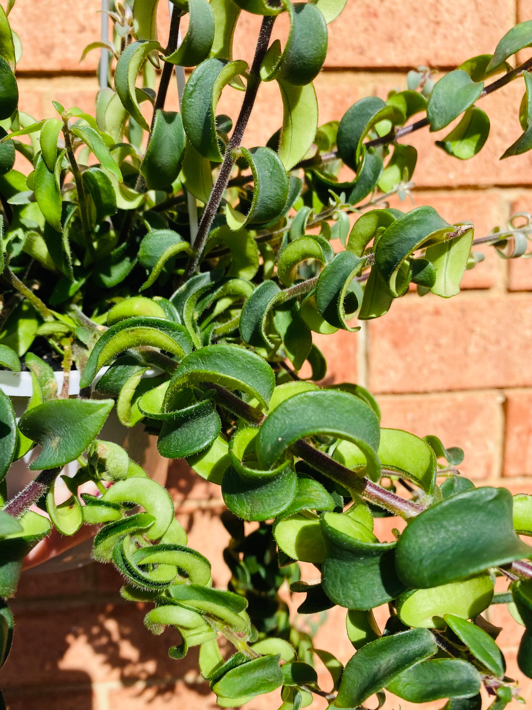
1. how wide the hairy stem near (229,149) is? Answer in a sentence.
My estimate is 0.5cm.
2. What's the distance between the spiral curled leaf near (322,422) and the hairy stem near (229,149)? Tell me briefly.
14.5cm
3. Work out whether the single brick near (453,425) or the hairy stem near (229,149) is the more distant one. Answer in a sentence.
The single brick lies farther out.
